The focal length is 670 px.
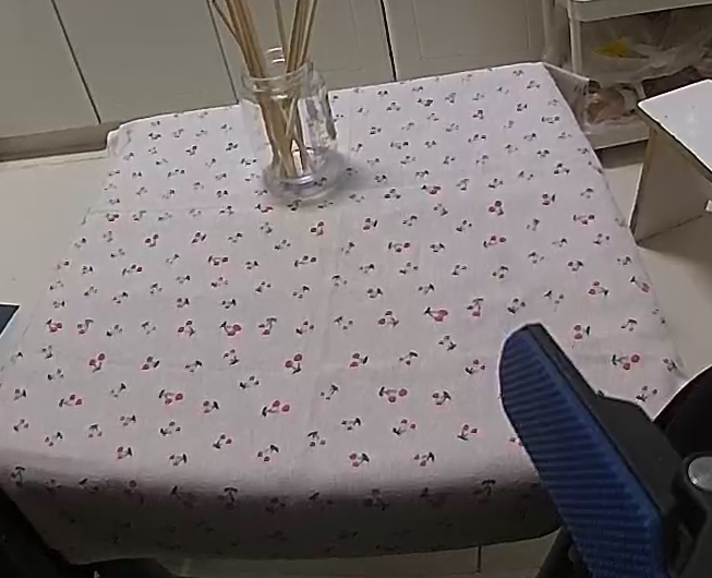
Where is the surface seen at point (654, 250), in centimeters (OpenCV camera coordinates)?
(51.5, -4.4, 107.2)

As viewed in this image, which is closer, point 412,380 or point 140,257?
point 412,380

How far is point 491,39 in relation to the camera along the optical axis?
136.4cm

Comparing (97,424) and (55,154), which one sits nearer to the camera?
(97,424)

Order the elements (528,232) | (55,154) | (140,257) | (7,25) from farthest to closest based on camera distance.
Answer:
(55,154), (7,25), (140,257), (528,232)

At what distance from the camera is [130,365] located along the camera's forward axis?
49.8cm

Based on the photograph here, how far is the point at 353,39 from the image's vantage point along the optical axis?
4.571 feet

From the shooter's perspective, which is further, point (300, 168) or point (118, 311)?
point (300, 168)

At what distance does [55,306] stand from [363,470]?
32.5 centimetres

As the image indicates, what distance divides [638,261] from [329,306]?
0.245 m

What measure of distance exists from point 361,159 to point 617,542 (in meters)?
0.597

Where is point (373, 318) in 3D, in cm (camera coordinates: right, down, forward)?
(1.3, 2.3, 50.6)

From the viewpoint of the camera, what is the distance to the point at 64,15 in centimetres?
135.0

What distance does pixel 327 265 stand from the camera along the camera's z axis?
0.558 meters

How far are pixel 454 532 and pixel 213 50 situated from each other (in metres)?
1.285

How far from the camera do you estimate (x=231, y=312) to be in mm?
532

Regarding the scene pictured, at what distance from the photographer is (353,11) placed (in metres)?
1.340

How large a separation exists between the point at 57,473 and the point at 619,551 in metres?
0.431

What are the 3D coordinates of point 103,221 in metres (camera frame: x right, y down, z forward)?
(-0.255, -0.064, 0.644)

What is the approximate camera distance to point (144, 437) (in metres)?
0.446

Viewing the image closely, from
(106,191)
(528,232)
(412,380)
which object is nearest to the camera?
(412,380)

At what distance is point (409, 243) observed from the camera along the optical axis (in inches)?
22.07

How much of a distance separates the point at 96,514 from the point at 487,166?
0.448 metres
